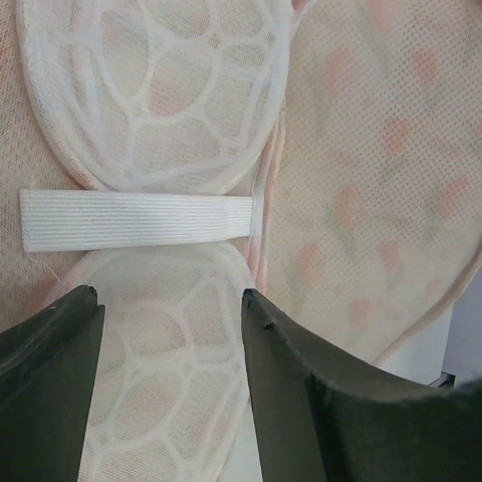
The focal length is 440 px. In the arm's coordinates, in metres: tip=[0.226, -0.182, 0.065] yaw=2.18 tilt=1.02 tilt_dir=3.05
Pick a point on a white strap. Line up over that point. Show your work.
White strap: pixel (71, 220)
Spot straight below the gripper: (90, 273)
Offset right in the picture ≈ -0.008 m
Offset up in the picture ≈ 0.023 m
Picture right, in the arm's axes = (cos(yaw), sin(yaw)) = (cos(2.18), sin(2.18)) = (-0.572, 0.820)
Picture up, in the arm's axes = (-sin(yaw), cos(yaw)) = (-0.820, -0.572)
Move = offset right · picture right + offset up · picture up = -0.008 · (-0.572, 0.820) + 0.023 · (-0.820, -0.572) = (-0.014, -0.020) m
New position = tip + move = (0.226, -0.182) + (-0.014, -0.020) = (0.212, -0.202) m
Distance to move = √((-0.014)² + (-0.020)²) = 0.024 m
Lined up before moving (within 0.02 m)? 0.024 ≥ 0.02, so no
